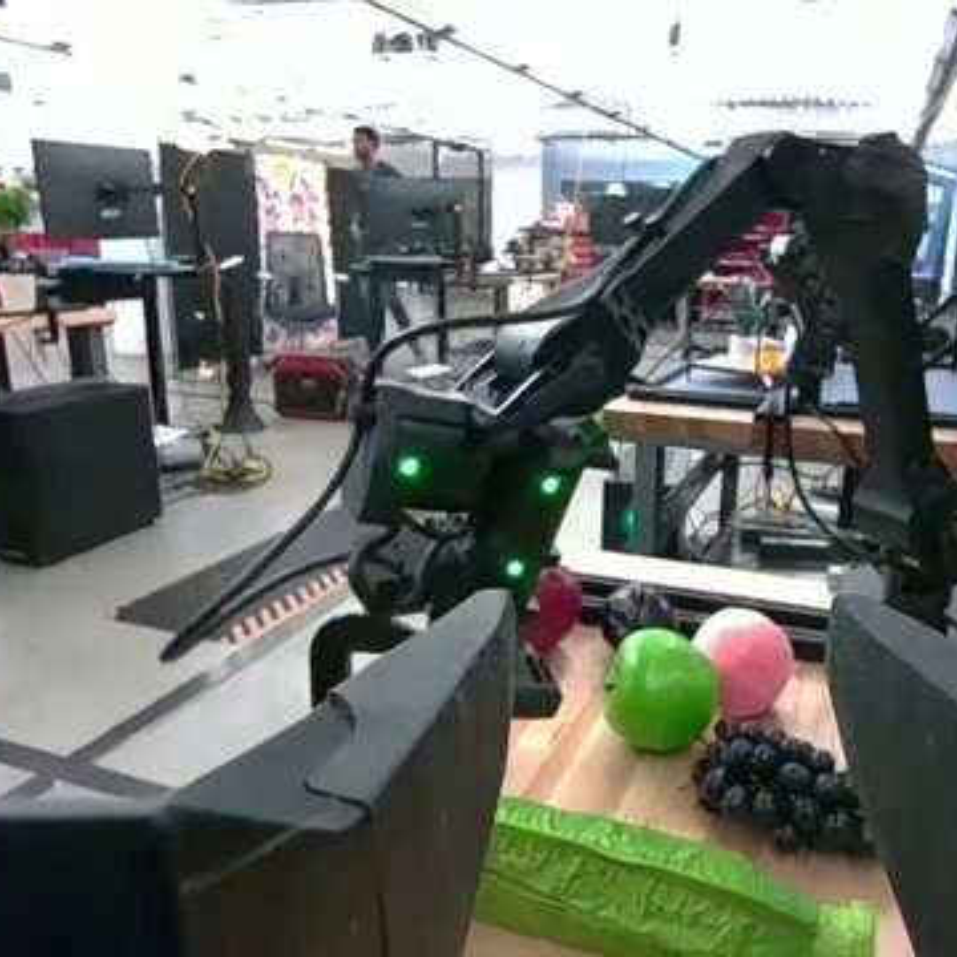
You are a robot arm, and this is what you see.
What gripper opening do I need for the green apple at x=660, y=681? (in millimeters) Around 75 mm.
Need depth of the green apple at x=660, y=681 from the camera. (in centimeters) Around 57.0 cm.
